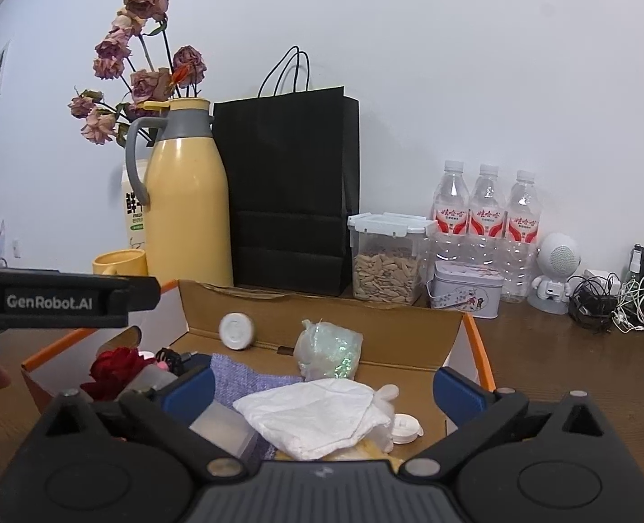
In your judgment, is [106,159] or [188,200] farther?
[106,159]

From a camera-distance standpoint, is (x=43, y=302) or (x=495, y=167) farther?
(x=495, y=167)

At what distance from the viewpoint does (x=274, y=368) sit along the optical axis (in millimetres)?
325

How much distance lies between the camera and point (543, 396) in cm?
26.4

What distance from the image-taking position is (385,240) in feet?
1.535

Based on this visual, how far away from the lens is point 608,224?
0.455 m

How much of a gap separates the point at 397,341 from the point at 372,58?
0.496 m

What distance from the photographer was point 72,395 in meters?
0.070

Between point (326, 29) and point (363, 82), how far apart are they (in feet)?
0.455

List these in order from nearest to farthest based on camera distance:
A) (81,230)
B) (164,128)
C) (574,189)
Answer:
(164,128), (574,189), (81,230)

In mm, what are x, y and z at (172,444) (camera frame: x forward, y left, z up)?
(59, 32, -38)

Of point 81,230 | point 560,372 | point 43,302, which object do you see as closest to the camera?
point 43,302

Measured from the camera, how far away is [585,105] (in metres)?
0.419

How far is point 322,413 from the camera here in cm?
16.0

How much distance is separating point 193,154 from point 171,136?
45 mm

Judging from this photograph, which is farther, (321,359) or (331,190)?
(331,190)

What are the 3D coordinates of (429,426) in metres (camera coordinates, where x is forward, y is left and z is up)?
(0.242, -0.088, -0.134)

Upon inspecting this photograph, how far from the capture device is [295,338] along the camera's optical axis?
0.350 meters

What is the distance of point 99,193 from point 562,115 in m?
1.136

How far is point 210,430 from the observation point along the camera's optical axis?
0.167 m

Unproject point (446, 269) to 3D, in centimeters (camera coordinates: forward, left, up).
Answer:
(46.7, -18.1, -1.0)

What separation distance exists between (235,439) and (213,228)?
1.157 ft

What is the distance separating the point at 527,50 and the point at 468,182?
0.957 feet
